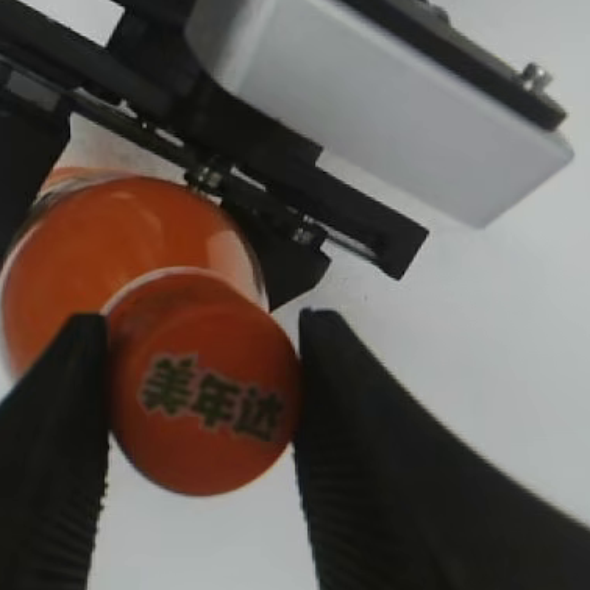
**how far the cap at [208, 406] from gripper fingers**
about 0.012 metres

